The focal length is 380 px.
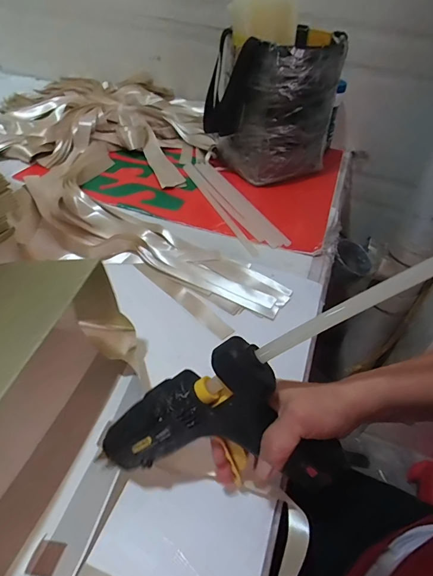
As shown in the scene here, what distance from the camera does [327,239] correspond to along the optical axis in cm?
63.5

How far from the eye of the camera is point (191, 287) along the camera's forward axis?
21.20 inches

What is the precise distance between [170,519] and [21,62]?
1273mm

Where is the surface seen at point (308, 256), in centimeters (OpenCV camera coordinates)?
(14.5, -5.0, 60.5)

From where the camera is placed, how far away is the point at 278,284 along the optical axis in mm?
559

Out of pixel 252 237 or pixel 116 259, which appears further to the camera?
pixel 252 237

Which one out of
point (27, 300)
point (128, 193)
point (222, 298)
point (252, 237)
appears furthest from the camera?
point (128, 193)

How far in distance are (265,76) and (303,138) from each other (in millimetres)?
135

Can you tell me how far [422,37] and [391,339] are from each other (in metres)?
0.678

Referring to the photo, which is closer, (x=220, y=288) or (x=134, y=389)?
(x=134, y=389)

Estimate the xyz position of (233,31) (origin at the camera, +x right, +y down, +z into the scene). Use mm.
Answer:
(30, -449, 667)

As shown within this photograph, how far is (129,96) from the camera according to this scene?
927mm

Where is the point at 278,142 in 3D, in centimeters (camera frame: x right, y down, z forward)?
(11.6, -27.2, 71.3)

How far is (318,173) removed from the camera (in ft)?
2.611

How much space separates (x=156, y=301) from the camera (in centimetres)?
53.0

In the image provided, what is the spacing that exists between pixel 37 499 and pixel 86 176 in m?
0.546

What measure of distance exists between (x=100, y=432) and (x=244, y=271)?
0.975 ft

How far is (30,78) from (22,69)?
0.054 meters

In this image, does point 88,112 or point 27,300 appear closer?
point 27,300

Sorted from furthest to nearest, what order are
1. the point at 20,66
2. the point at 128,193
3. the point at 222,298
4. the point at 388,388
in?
the point at 20,66, the point at 128,193, the point at 222,298, the point at 388,388

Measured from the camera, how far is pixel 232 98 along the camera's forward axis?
2.291 feet

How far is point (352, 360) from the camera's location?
3.689 feet

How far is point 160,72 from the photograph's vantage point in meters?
0.968
